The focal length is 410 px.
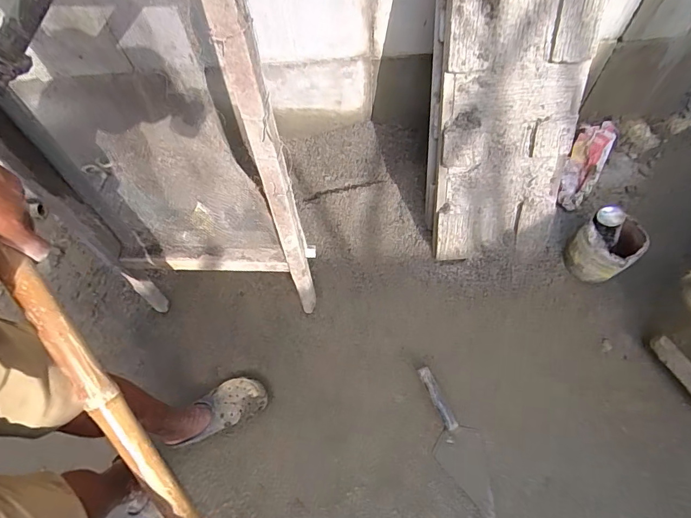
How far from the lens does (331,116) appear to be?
1.461 meters

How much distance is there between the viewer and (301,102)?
1.425m

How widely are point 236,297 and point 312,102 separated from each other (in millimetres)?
709

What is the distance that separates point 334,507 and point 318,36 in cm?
130.5

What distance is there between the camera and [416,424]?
1108 mm

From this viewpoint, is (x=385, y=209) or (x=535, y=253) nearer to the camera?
(x=535, y=253)

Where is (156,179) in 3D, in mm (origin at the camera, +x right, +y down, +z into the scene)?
(-735, -308, 1609)

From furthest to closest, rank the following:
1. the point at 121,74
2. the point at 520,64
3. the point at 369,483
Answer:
1. the point at 121,74
2. the point at 369,483
3. the point at 520,64

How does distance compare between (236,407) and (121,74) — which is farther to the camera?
(121,74)

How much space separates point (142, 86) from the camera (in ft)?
4.431

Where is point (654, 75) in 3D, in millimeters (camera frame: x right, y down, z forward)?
(965, -574, 1299)

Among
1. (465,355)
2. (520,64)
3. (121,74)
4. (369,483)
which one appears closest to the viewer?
(520,64)

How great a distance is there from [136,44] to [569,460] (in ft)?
5.555

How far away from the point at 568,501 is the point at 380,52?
1.334 meters

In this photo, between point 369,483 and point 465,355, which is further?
point 465,355

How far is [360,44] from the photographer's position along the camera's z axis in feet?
4.051

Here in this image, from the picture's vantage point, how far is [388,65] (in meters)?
1.304

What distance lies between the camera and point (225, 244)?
1068 mm

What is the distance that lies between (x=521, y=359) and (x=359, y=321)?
0.470 meters

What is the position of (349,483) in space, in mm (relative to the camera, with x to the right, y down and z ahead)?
(9, 576, 1062)

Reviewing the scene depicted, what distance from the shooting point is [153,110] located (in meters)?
1.412

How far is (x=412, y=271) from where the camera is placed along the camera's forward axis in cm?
130.6

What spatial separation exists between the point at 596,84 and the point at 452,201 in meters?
0.664
